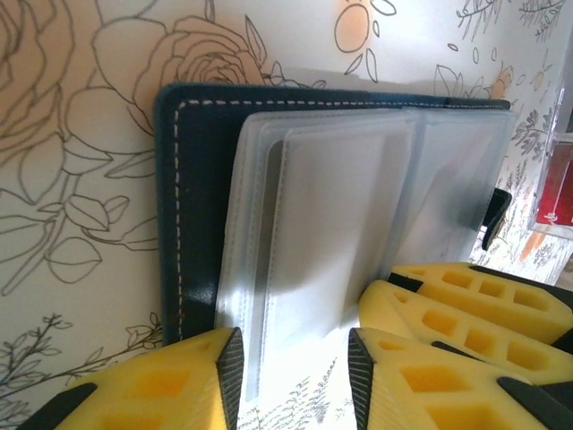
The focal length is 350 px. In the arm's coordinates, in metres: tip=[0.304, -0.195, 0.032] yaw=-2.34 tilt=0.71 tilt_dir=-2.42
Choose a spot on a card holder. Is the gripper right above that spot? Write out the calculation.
Card holder: at (192, 225)
Going straight down, the gripper lands at: (275, 324)
Error right in the picture: about -0.018 m
Error up in the picture: about 0.038 m
Picture right, in the arm's axes = (cos(yaw), sin(yaw)) = (cos(-2.34), sin(-2.34)) = (-0.696, -0.718)
Picture up, in the arm's axes = (-sin(yaw), cos(yaw)) = (0.718, -0.696)
Move = error right * picture right + error up * picture up = -0.018 * (-0.696, -0.718) + 0.038 * (0.718, -0.696) = (0.040, -0.014) m
Goal = tip + move = (0.304, -0.195) + (0.040, -0.014) = (0.344, -0.209) m
Length of the move = sqrt(0.040^2 + (-0.014)^2) = 0.042 m
Lined up (within 0.02 m)? 0.042 >= 0.02, so no
